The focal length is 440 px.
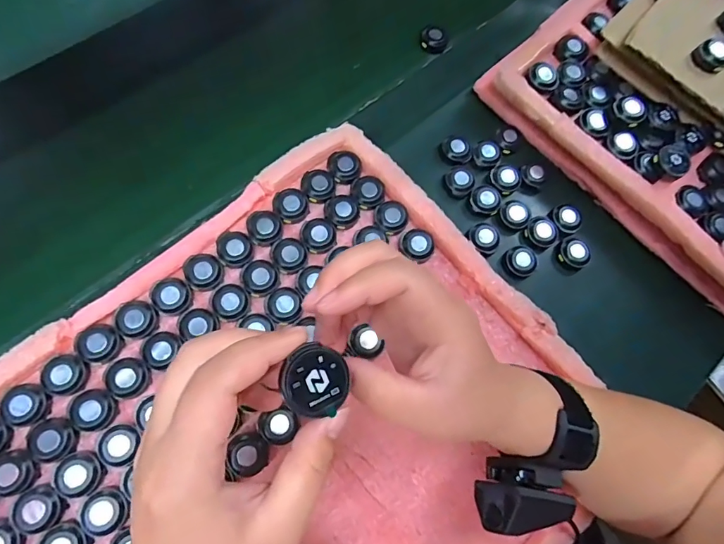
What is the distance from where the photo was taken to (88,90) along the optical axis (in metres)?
0.457

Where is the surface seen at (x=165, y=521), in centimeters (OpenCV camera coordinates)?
(-6.8, 8.7, 15.4)

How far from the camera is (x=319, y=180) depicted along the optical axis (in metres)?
0.386

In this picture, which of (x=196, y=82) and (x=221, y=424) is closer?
(x=221, y=424)

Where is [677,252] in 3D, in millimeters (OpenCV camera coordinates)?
(295, -18, 412)

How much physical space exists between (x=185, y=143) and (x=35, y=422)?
1.049ft

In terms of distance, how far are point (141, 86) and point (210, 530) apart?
0.471m

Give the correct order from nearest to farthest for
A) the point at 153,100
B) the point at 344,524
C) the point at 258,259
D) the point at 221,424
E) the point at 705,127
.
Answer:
the point at 221,424
the point at 344,524
the point at 258,259
the point at 705,127
the point at 153,100

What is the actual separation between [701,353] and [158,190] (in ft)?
1.922

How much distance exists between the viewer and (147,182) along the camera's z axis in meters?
0.492

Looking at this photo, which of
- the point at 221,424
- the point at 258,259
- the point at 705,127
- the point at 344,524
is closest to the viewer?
the point at 221,424

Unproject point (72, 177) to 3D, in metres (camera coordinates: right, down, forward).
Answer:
(-0.306, -0.099, 0.465)

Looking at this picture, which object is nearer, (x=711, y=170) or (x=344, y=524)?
(x=344, y=524)

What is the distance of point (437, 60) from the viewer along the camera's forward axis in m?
0.483

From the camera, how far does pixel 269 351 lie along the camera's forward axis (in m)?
0.174

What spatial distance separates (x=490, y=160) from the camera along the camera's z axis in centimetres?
43.2

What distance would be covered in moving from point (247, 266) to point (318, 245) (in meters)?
0.061

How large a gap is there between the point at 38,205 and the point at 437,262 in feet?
1.352

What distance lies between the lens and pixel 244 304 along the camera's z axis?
35.1 cm

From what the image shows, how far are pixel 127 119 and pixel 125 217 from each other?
4.17 inches

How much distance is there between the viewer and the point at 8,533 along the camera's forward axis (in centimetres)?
28.7

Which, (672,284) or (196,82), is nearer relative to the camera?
(672,284)

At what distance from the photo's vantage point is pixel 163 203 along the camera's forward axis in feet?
1.630
